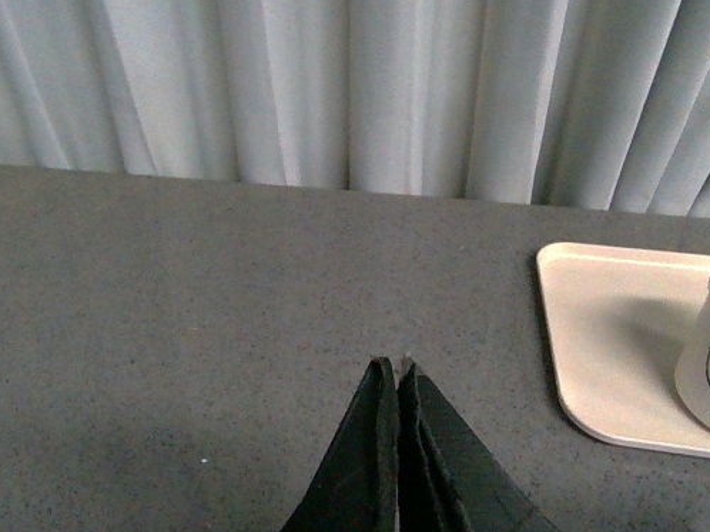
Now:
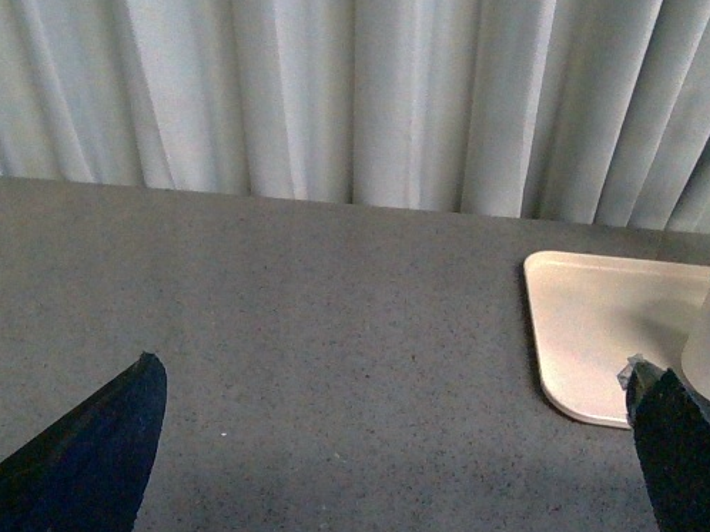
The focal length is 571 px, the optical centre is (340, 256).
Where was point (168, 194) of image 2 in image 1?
[150, 181]
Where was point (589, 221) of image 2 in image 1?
[606, 206]
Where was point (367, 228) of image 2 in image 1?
[364, 218]
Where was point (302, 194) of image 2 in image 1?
[295, 177]
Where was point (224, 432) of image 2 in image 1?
[204, 459]
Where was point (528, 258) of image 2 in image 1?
[540, 251]
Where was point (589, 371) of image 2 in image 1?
[612, 381]
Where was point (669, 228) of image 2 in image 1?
[692, 214]
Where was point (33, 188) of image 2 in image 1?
[6, 177]
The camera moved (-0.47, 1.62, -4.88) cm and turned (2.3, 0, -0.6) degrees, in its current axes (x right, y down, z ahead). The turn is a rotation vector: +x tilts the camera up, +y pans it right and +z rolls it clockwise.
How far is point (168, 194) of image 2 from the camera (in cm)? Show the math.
In image 1: (150, 181)
Lens distortion: small
With the camera's turn undone = (150, 181) rotated by (-2.3, 0, 0.6) degrees = (152, 202)
Parallax in x = 152 − 168 = -16 px
Pixels from centre = 152 − 340 = -188 px
Depth = (focal length × move right − pixels from centre × move ahead) / parallax = (571 × (-0.47) − (-188) × (-4.88)) / (-16) = (-268.37 − 917.44) / (-16) = -1185.81 / (-16) = 74.1 cm
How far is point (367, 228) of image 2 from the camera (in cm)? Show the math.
In image 1: (364, 218)
Lens distortion: small
With the camera's turn undone = (364, 218) rotated by (-2.3, 0, 0.6) degrees = (364, 241)
Parallax in y = 241 − 228 = 13 px
Pixels from centre = 241 − 256 = -15 px
Depth = (focal length × move down − pixels from centre × move ahead) / parallax = (571 × 1.62 − (-15) × (-4.88)) / 13 = (925.02 − 73.2) / 13 = 851.82 / 13 = 65.5 cm
